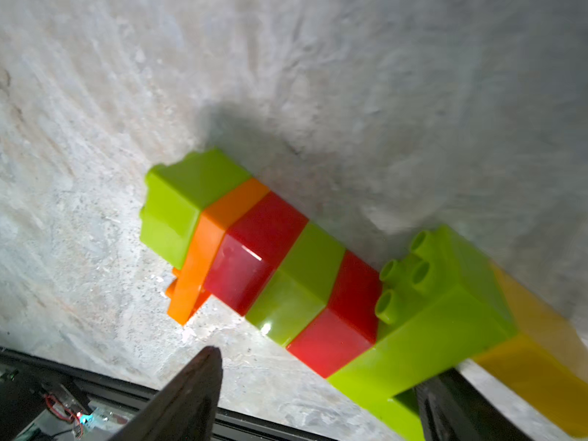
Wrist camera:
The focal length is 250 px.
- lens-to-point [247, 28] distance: 7.8 cm.
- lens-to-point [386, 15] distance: 6.4 cm.
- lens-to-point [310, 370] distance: 15.3 cm.
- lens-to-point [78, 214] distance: 15.7 cm.
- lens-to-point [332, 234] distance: 9.9 cm.
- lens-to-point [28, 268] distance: 21.9 cm.
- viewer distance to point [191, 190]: 8.3 cm.
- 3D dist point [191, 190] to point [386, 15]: 7.4 cm.
